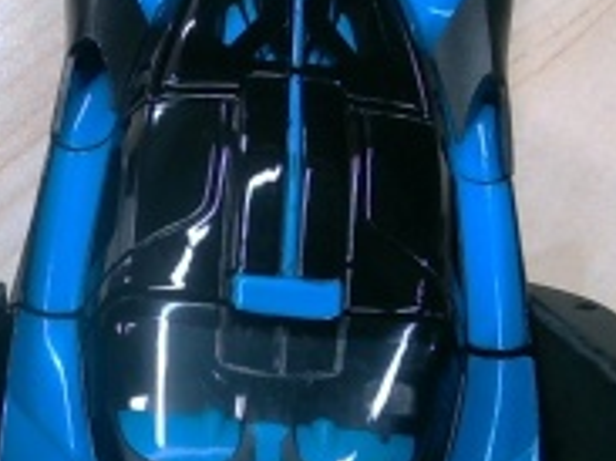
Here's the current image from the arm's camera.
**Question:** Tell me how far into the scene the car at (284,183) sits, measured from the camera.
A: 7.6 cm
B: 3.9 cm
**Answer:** A: 7.6 cm

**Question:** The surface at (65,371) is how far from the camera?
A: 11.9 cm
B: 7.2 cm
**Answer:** B: 7.2 cm

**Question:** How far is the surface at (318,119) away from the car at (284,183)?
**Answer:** 0.8 cm.

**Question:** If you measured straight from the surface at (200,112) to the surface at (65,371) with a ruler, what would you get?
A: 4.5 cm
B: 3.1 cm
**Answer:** B: 3.1 cm

